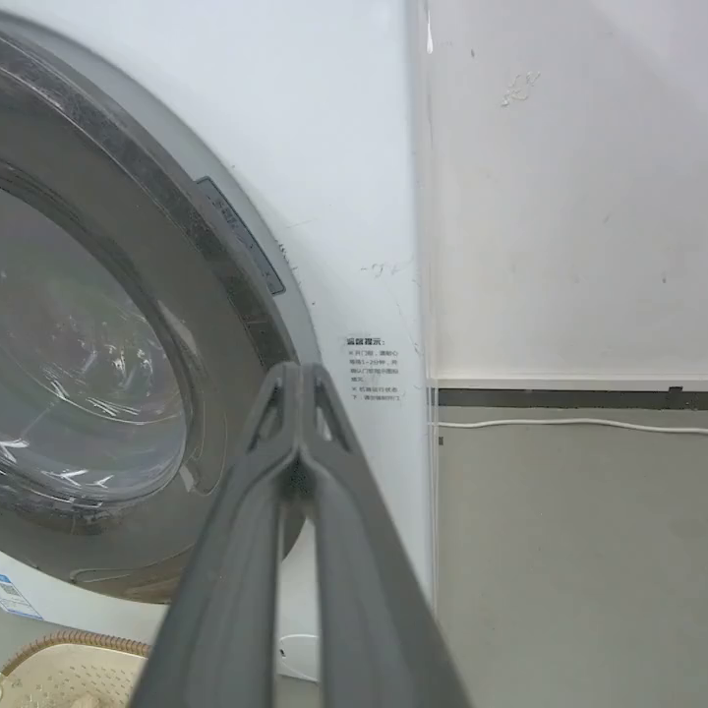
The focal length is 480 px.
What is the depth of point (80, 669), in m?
0.53
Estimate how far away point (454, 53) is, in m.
0.63
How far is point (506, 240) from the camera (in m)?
0.75
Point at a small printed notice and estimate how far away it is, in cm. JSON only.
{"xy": [371, 355], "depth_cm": 28.3}
